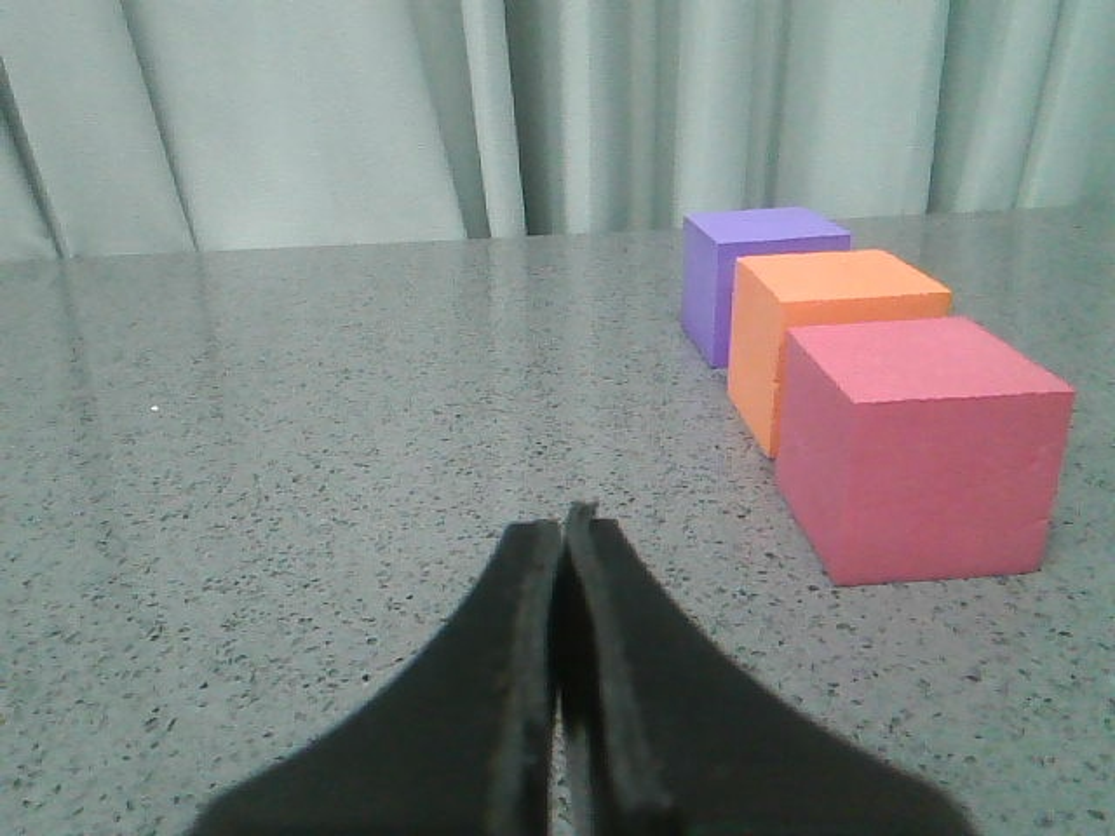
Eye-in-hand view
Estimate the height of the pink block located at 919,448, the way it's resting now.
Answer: About 2.2 inches.
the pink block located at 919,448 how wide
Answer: About 3.2 inches.
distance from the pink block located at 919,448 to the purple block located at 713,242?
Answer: About 6.7 inches.
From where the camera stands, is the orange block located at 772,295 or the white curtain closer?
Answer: The orange block.
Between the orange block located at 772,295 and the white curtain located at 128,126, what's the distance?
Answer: About 18.8 inches.
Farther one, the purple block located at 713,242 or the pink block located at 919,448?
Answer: The purple block.
